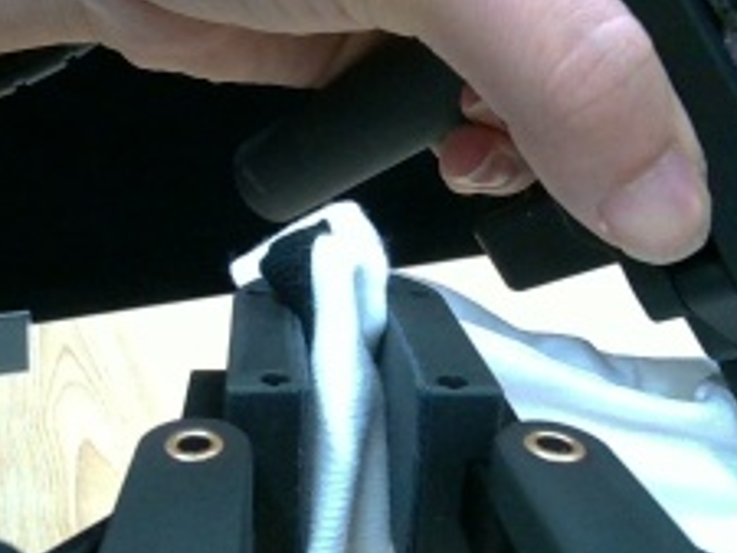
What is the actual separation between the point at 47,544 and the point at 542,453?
25.8 cm

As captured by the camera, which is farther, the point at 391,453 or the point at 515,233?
the point at 515,233

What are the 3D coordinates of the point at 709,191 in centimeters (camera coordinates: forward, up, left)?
(10.9, 1.2, -4.8)

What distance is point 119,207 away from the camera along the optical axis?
79.4 cm

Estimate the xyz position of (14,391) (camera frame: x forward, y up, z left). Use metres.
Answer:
(0.333, -0.057, 0.176)

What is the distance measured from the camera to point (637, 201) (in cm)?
10.3

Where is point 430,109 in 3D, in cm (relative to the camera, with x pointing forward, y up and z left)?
(14.4, 3.3, -1.2)

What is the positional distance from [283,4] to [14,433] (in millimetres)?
278

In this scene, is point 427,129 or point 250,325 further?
point 427,129

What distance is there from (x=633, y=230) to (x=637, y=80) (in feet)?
0.069

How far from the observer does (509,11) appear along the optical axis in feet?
0.310

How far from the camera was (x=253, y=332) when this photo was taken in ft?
0.290

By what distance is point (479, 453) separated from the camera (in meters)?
0.078

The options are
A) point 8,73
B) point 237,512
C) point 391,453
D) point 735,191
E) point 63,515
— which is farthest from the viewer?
point 63,515

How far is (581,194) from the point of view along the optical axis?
0.344 ft

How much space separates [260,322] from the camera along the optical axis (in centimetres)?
9.2

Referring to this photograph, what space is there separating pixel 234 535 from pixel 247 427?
0.019 meters

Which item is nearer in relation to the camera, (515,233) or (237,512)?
(237,512)

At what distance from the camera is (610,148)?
0.324ft

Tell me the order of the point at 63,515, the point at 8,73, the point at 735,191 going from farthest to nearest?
the point at 63,515 → the point at 8,73 → the point at 735,191

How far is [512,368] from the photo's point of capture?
134 mm

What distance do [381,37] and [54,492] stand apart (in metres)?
0.242
